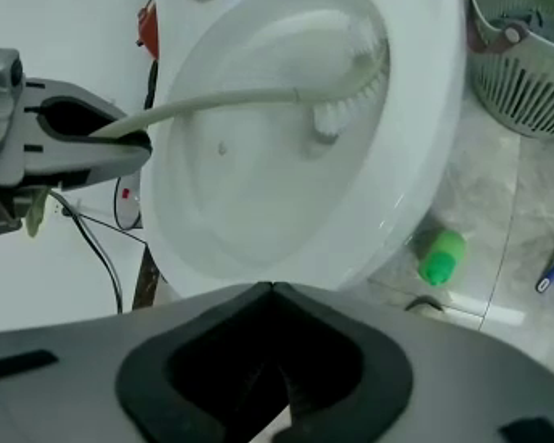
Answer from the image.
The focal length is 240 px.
Using depth, how far is the green bottle @ <443, 253> from the bowl @ <406, 102> (cm)? 22.5 cm
Using depth, how far is the point at <322, 60> from the point at <369, 244> (cm)? 30.0 cm
Using depth, how far is the point at <458, 149> from the point at <113, 221> (cm)? 103.3 cm
Using depth, how far is the point at <469, 324> from the point at <289, 277> (cm)? 48.3 cm
Which is the more faraway one, the point at <371, 252> or the point at <458, 149>? the point at <458, 149>
Figure out whether the green bottle @ <443, 253> or the bowl @ <406, 102> is nearer the camera. the bowl
Would you say the point at <469, 324> sits under 20 cm away from the camera? Yes or no? no
